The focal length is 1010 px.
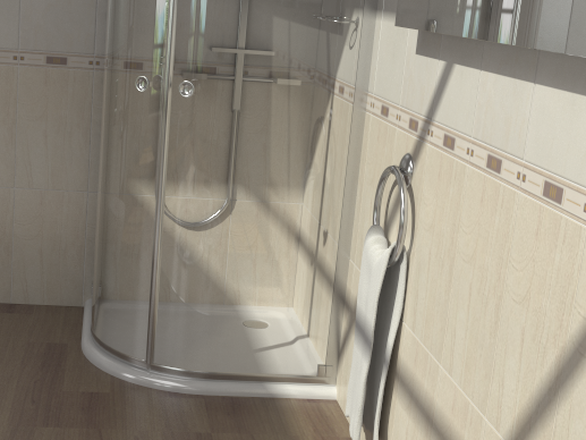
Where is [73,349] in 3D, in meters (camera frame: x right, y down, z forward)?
(-0.83, 0.49, 3.73)

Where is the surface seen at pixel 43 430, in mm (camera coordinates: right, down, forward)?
(-769, 650, 3047)

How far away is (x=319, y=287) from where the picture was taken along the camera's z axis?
3464 mm

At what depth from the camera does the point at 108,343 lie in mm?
3606

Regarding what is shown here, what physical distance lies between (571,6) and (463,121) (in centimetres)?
73

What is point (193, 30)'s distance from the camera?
3.22 meters

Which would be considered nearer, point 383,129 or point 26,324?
point 383,129

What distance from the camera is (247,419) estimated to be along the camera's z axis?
3300 millimetres

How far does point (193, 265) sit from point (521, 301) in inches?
60.2

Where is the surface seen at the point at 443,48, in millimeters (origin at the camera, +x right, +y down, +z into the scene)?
(382, -439, 2624)

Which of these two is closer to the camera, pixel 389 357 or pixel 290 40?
pixel 389 357

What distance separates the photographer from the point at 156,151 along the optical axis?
3.34 metres

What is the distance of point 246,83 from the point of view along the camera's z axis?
3.26m

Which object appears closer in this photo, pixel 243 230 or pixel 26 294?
pixel 243 230

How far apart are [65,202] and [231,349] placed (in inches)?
43.8

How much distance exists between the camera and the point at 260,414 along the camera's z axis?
3.35m

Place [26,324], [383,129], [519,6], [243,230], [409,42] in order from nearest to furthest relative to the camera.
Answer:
1. [519,6]
2. [409,42]
3. [383,129]
4. [243,230]
5. [26,324]

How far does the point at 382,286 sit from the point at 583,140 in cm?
121

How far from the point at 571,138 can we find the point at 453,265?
0.63 meters

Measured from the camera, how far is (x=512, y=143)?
2.17m

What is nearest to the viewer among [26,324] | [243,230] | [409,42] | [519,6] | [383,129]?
[519,6]

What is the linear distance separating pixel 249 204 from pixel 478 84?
116 centimetres

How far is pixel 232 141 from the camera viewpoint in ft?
10.8
